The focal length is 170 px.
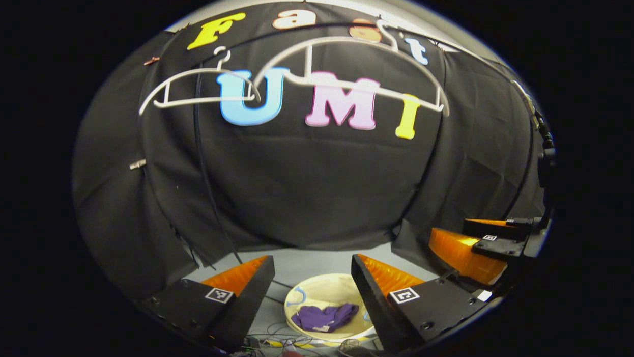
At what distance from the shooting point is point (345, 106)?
68.1 cm

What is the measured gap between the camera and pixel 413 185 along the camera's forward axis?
3.571ft

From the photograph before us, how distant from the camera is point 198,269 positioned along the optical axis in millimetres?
837

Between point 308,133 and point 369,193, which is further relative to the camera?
point 369,193

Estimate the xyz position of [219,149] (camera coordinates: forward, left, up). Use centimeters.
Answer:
(66.6, 46.6, 16.1)

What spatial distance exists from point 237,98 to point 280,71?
0.731ft

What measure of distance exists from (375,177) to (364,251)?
816mm

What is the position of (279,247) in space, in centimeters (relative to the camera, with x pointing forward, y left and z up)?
(116.0, 29.9, -62.3)

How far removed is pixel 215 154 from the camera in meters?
0.670

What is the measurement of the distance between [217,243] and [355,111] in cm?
129.4

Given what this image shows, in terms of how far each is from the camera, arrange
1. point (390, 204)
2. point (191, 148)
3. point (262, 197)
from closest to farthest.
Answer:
point (191, 148) → point (262, 197) → point (390, 204)

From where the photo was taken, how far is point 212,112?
56.8 centimetres

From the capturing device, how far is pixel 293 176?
0.839 m

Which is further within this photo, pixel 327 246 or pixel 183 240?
pixel 327 246

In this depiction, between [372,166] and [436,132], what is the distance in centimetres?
56.9

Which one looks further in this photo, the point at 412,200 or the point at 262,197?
the point at 412,200

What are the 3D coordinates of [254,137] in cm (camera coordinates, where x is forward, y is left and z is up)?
(68.6, 28.6, 21.3)

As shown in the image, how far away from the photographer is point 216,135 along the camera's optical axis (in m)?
0.630

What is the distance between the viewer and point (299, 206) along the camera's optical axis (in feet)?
3.151

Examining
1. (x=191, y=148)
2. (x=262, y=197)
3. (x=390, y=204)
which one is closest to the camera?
(x=191, y=148)

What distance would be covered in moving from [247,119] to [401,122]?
80.0 cm

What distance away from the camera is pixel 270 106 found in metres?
0.618

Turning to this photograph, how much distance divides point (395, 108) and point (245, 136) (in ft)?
2.557
